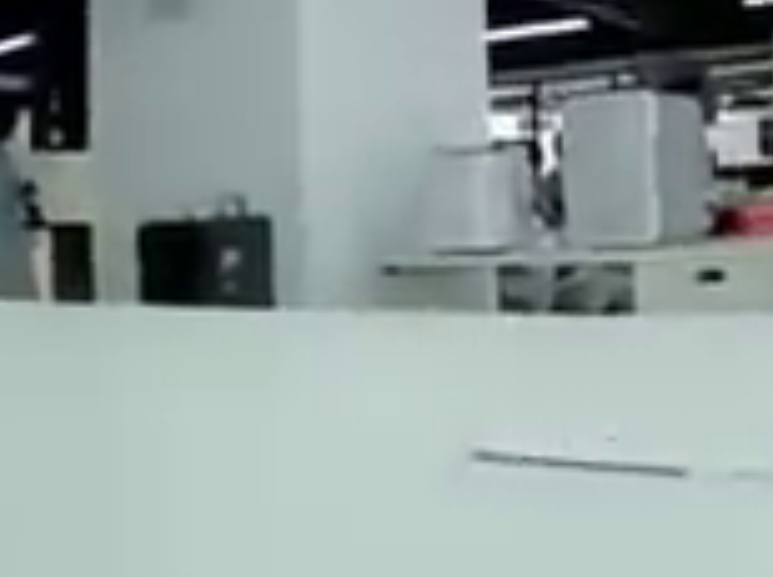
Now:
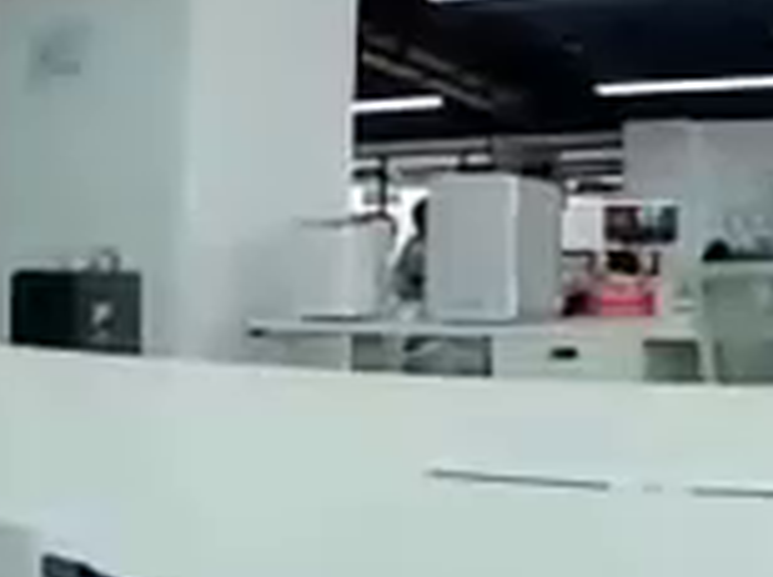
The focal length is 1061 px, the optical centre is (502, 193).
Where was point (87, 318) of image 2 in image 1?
[215, 267]
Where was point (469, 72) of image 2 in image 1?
out of view
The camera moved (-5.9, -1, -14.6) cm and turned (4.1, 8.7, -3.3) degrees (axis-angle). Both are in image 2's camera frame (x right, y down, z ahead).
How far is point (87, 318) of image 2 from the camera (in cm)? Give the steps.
Same point in image 1: (215, 267)
Lens distortion: too large to triangulate
Depth ≈ 299.8 cm
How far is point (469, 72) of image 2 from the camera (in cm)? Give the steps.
Same point in image 1: out of view, so can't triangulate
Depth ≈ 565.3 cm
